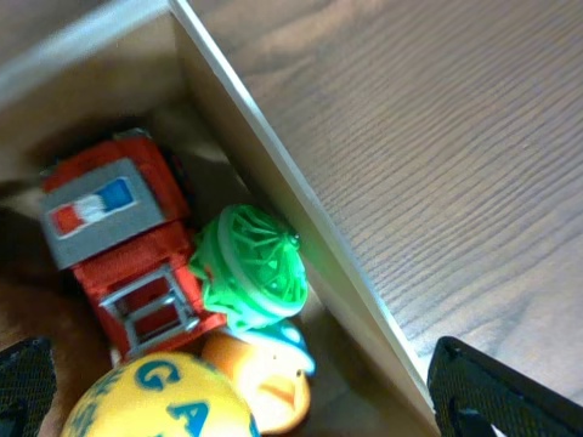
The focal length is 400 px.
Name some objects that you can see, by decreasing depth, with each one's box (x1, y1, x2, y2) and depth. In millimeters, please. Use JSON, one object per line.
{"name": "yellow toy", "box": [202, 320, 315, 433], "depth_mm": 160}
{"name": "green plastic toy", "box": [191, 205, 307, 330], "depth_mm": 143}
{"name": "red toy truck", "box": [43, 131, 226, 359], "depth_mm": 139}
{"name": "yellow toy", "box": [62, 352, 259, 437], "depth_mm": 114}

